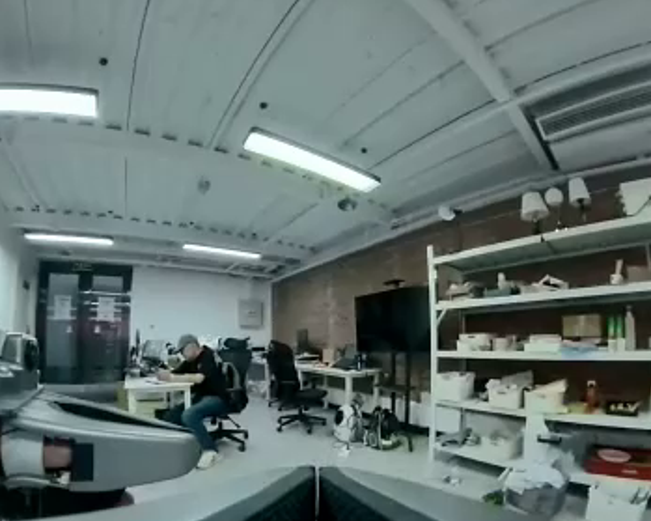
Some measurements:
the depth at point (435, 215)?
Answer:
Depth: 10.8 feet.
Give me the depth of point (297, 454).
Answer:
Point (297, 454) sits about 7.4 feet away.
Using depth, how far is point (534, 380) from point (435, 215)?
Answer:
Just about 6.8 feet.
